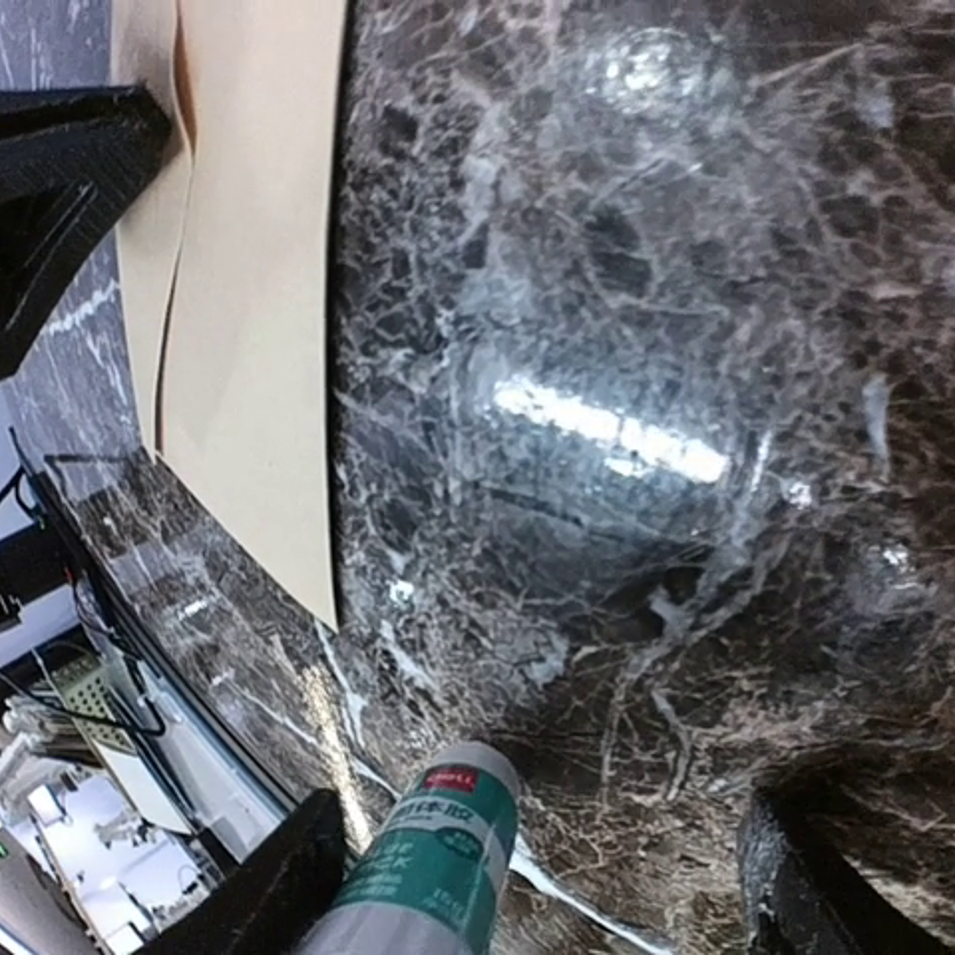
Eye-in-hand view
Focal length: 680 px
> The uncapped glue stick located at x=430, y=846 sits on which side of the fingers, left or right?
Left.
